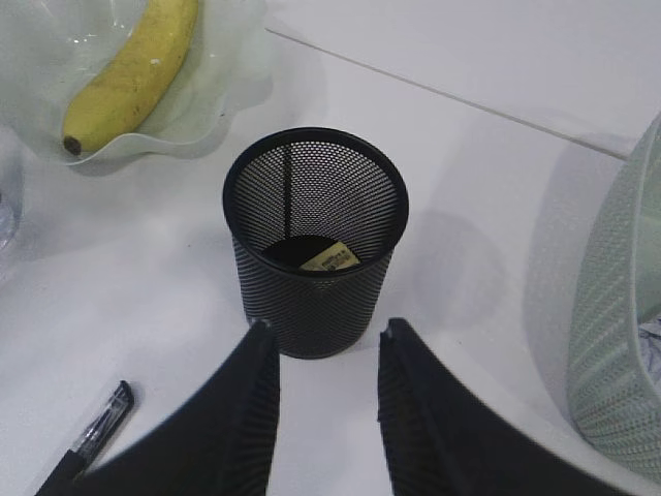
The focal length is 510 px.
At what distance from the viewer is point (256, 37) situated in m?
0.379

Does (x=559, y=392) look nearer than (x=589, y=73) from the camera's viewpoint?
Yes

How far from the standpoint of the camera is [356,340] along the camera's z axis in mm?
295

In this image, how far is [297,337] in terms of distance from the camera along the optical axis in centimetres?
26.2

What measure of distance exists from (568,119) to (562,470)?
1.334 feet

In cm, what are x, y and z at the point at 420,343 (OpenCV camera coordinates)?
(1.8, 2.3, 10.3)

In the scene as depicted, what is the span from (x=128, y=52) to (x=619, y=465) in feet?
1.326

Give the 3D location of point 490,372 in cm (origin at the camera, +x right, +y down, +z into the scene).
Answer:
(9.0, 8.3, 29.2)

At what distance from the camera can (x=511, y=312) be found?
0.314 meters

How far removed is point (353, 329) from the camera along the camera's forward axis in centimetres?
27.2

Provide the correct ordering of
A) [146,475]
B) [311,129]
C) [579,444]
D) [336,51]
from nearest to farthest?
[146,475]
[311,129]
[579,444]
[336,51]

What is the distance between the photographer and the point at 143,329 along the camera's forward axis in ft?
0.958

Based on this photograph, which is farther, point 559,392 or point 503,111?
point 503,111

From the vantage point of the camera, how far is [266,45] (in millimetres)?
371

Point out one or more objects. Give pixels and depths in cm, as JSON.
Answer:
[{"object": "pen holder", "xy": [315, 243], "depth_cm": 32.3}]

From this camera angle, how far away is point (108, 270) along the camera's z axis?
1.023 ft

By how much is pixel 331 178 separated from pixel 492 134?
7.22 inches

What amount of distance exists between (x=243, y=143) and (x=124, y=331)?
159 millimetres
